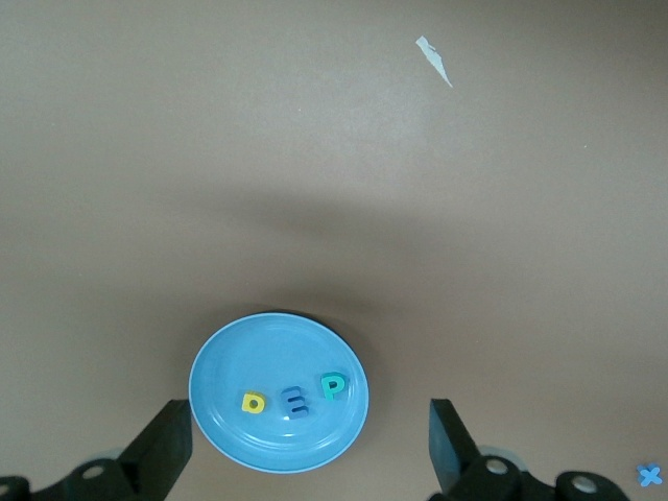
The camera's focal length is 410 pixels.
To grab the blue plate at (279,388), do I steer left or right?
The answer is left.
How far does the camera sit from the blue plate?
Maybe 46.3 centimetres.
